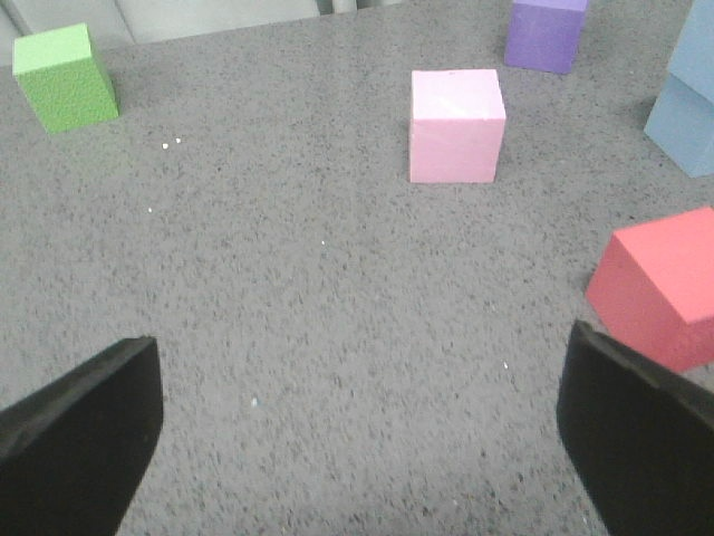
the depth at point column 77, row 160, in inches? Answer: Approximately 17.7 inches.
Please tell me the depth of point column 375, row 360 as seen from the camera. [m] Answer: Somewhere near 0.316 metres.
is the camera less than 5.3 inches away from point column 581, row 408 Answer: Yes
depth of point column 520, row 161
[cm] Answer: Looks like 42.3 centimetres.
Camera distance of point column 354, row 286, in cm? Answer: I'd say 35.2 centimetres.
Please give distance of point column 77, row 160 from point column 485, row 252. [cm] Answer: The distance is about 33.4 centimetres.
